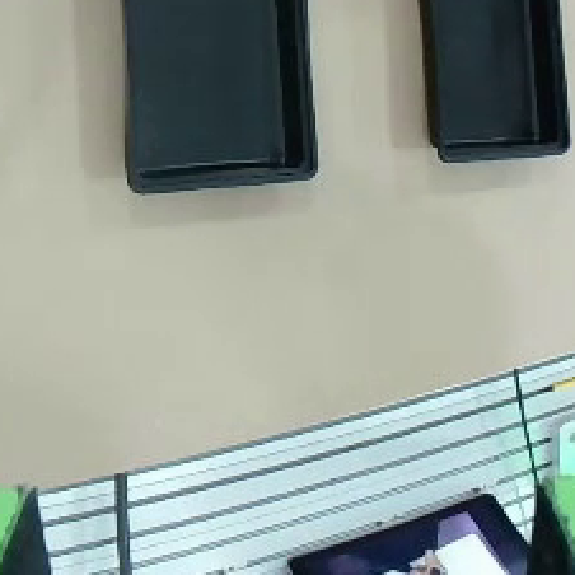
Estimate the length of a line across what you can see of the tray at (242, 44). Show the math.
Actual size: about 12.8 cm
Opposite edges: (126, 50), (306, 42)
Size in the image = sqrt((306 - 126)^2 + (50 - 42)^2) = 180 px
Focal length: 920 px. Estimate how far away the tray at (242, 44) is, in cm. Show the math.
Depth = focal length * actual size / size in the image = 920 * 12.8 / 180 = 65.4 cm
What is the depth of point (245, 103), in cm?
65.1
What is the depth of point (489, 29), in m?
0.74
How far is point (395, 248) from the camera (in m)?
0.71
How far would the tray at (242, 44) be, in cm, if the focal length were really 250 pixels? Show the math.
Depth = focal length * actual size / size in the image = 250 * 12.8 / 180 = 17.8 cm
